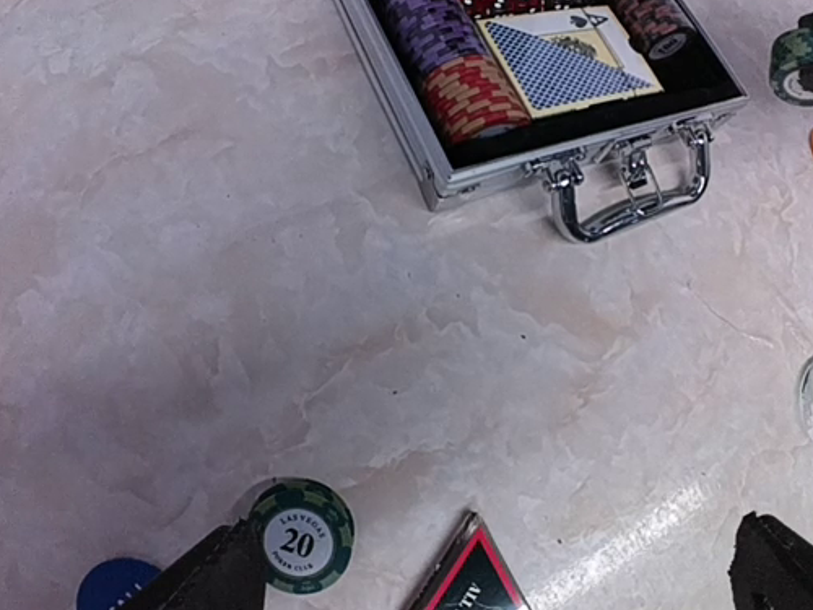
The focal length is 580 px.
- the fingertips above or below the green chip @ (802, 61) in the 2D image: below
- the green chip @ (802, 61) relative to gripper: 5.9 in right, 3.0 in up, 7.6 in forward
